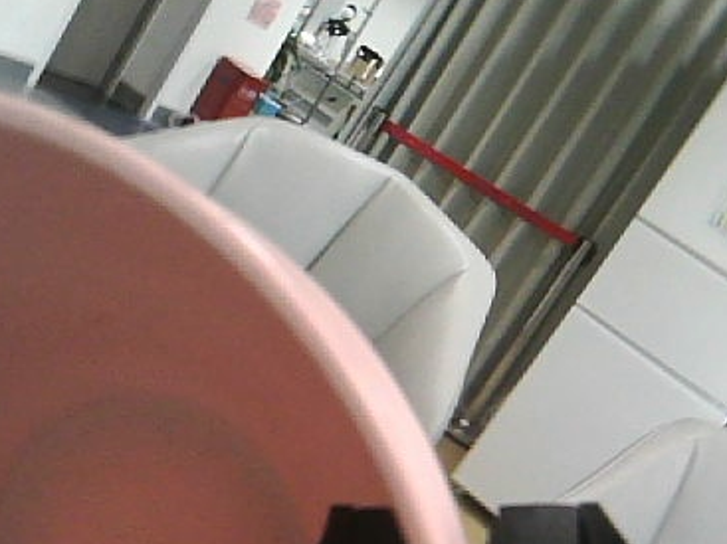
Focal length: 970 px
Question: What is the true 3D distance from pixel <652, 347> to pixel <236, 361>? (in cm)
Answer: Approx. 287.2 cm.

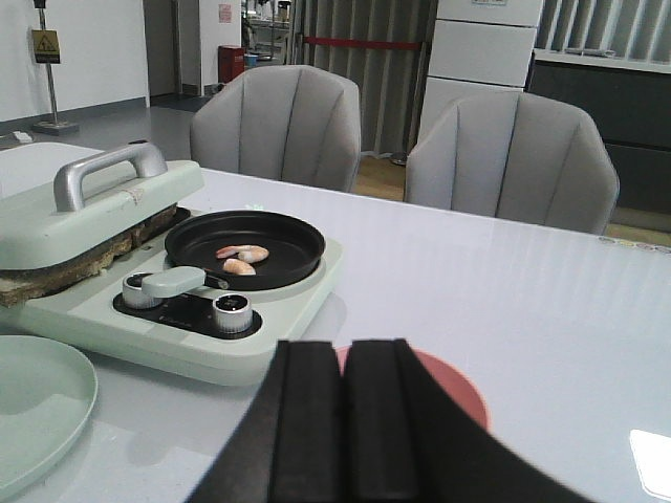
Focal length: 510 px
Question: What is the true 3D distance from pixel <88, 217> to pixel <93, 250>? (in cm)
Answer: Approx. 3.6 cm.

